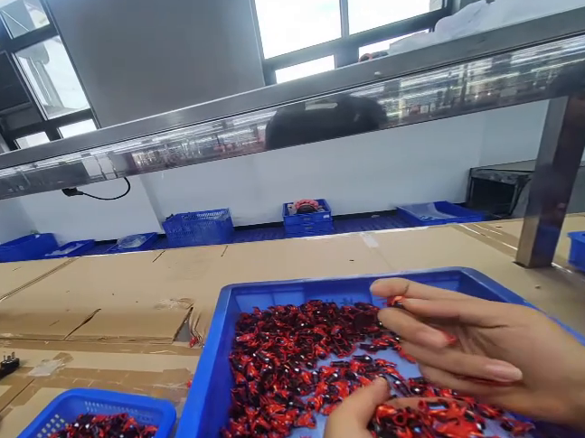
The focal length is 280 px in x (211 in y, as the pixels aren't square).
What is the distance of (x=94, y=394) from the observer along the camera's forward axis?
0.32m

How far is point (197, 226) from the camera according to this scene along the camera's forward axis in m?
2.75

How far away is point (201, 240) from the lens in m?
2.74

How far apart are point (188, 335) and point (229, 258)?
44.3 centimetres

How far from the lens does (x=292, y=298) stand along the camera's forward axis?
56.7 cm

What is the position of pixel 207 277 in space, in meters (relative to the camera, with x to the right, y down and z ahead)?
(-0.254, 0.236, 0.808)

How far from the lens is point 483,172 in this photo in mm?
3973

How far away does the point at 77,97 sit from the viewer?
2.79 meters

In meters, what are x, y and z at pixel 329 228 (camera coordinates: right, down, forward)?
(0.314, 0.137, 2.923)

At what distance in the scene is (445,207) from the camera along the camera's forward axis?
4.13 metres

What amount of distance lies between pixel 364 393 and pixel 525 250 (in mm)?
724

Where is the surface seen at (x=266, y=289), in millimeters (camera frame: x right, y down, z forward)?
(-52, 186, 553)

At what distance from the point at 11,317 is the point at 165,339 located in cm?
59.4

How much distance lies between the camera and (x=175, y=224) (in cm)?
268.4

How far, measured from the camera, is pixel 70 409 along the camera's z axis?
0.29m

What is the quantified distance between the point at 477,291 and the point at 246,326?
378mm

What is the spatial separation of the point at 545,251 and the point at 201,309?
0.77 meters
